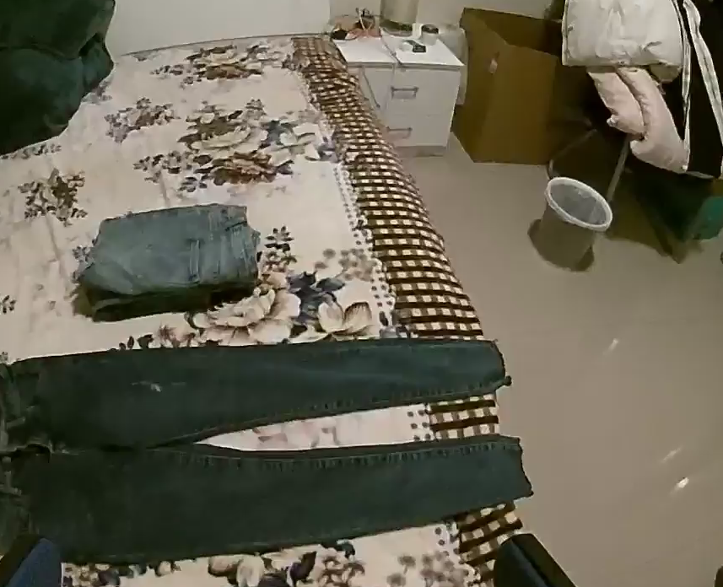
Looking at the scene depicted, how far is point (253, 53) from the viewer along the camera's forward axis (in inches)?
58.49

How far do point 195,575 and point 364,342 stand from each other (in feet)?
1.381

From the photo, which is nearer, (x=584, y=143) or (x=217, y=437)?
(x=217, y=437)

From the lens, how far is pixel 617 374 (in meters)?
1.410

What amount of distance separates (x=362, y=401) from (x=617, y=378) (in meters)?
1.017

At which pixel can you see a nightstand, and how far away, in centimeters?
(408, 78), 163.6 centimeters

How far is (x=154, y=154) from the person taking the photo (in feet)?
3.598

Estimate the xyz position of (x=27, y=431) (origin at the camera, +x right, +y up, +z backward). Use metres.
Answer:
(-0.491, -0.191, -0.626)

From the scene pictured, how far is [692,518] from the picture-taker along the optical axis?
1.140 m

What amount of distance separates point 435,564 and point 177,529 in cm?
34.7

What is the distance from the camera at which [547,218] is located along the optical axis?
1.617 meters

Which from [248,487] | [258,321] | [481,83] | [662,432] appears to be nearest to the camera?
[248,487]

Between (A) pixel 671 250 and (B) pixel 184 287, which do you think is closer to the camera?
(B) pixel 184 287

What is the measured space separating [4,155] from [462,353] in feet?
3.922

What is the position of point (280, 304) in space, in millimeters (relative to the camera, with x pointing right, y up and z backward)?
(-133, -17, -842)

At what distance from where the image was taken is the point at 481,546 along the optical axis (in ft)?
2.082

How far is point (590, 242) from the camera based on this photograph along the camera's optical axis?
1575 millimetres

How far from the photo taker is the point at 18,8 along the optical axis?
112.4 cm
